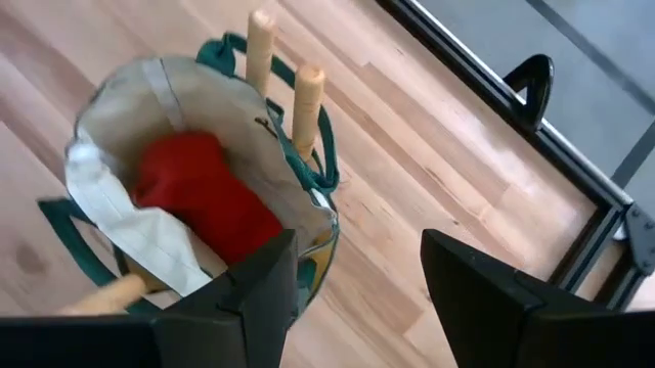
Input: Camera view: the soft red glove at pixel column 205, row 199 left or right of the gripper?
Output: left
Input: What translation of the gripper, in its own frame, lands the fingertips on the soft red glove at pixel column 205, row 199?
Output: left by 11.7 cm, down by 5.2 cm and forward by 15.4 cm
